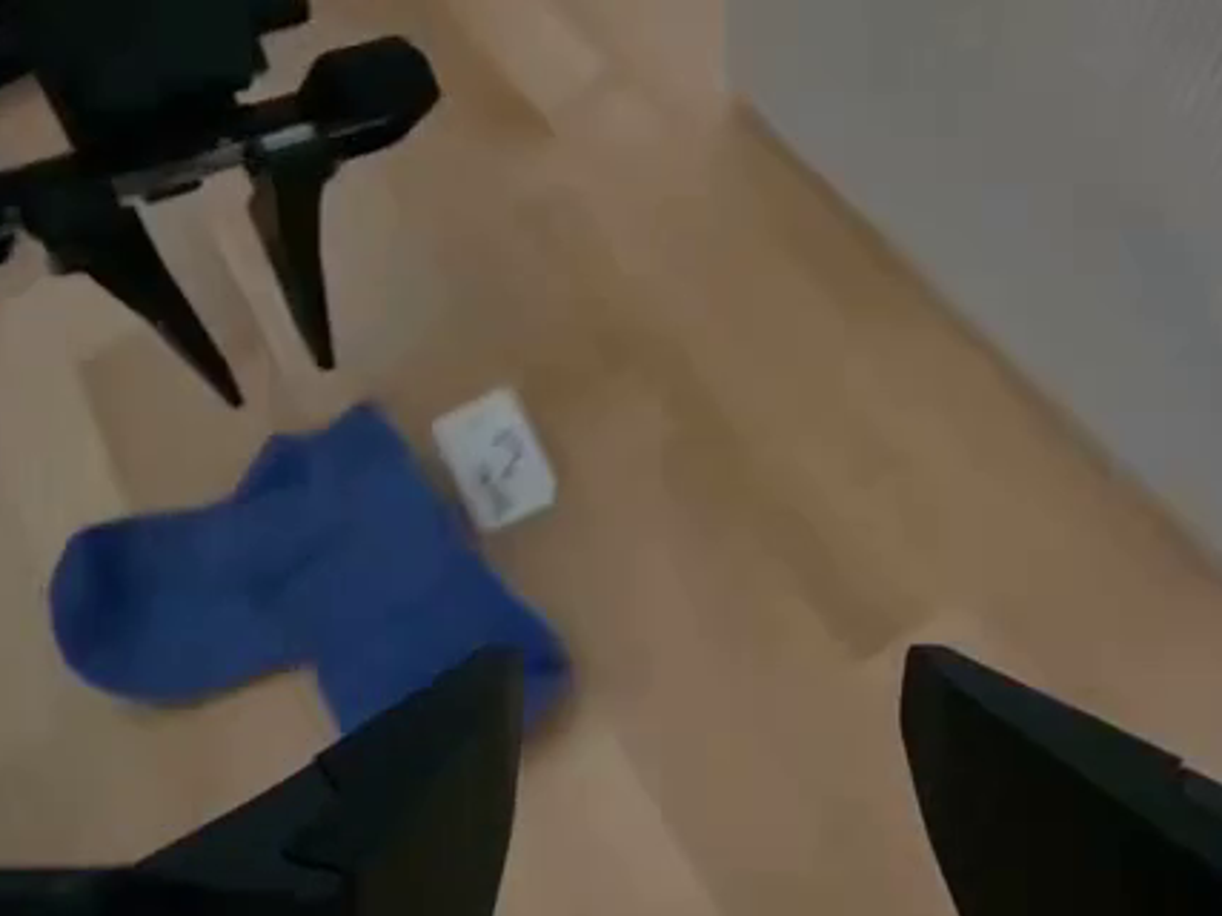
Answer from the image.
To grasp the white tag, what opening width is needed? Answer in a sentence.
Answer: A gripper closing on the white tag needs an opening of about 3.7 centimeters.
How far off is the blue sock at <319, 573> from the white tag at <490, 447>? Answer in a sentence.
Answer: The Euclidean distance from the white tag at <490, 447> to the blue sock at <319, 573> measures 8.8 centimeters.
